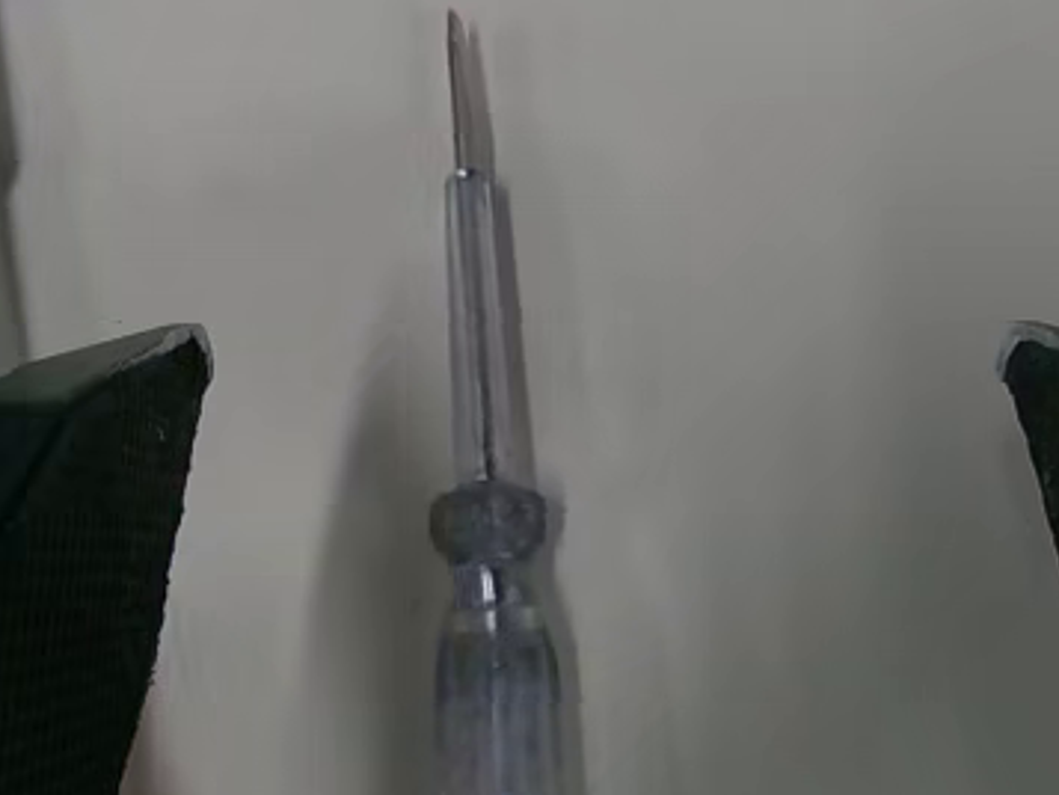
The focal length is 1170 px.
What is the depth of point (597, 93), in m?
0.15
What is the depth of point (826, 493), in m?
0.13
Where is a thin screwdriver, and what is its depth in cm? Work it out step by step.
Position in the image: (496, 674)
Edges: (437, 504), (541, 498)
Apparent span = √((541 − 437)² + (504 − 498)²) = 104 px
Real span ≈ 1.2 cm
Distance = focal length × real span / apparent span = 1170 × 1.2 / 104 = 13.5 cm
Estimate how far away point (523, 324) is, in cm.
13.8
